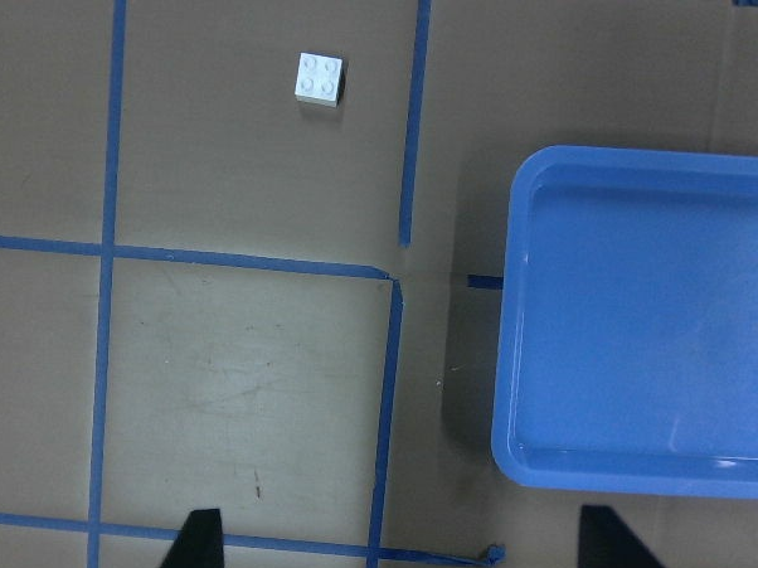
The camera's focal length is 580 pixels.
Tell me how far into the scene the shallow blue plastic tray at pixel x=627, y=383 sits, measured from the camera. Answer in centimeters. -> 43.1
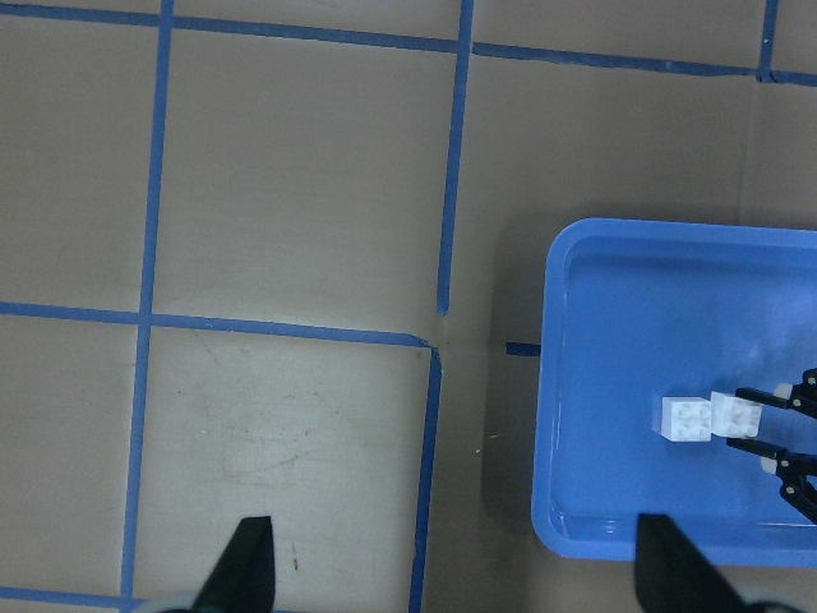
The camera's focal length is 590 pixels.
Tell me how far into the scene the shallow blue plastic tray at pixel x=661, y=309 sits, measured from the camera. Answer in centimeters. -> 48.8
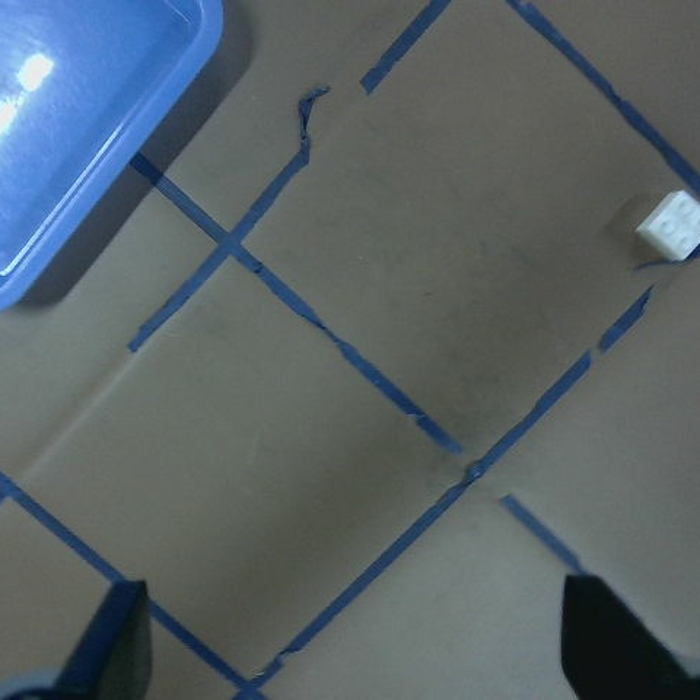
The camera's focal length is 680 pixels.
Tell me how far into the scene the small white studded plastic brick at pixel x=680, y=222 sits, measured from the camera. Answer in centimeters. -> 43.0
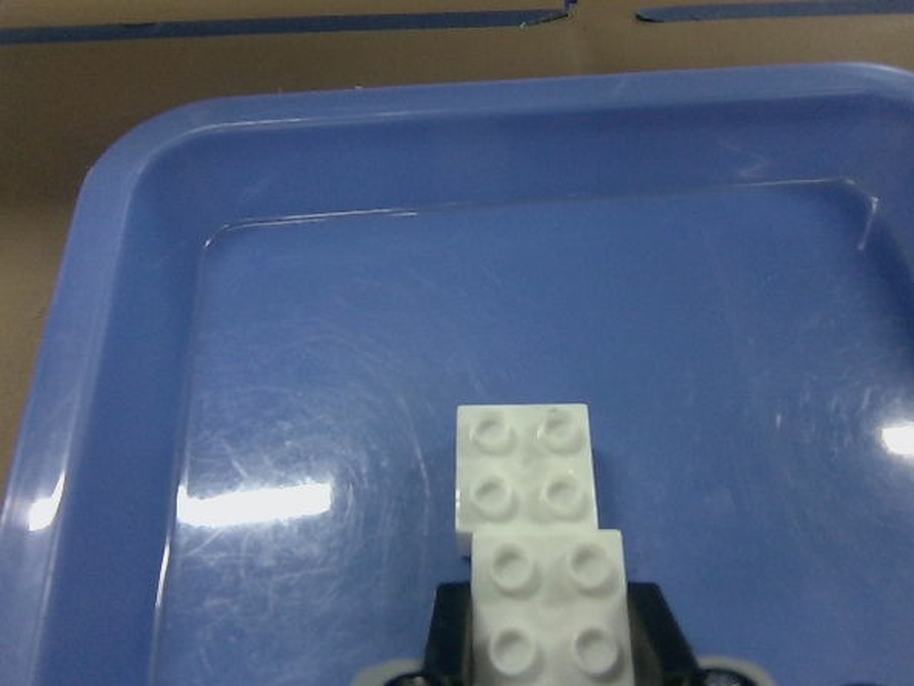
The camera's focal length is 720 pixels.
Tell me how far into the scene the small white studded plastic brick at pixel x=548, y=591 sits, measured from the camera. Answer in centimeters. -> 14.9
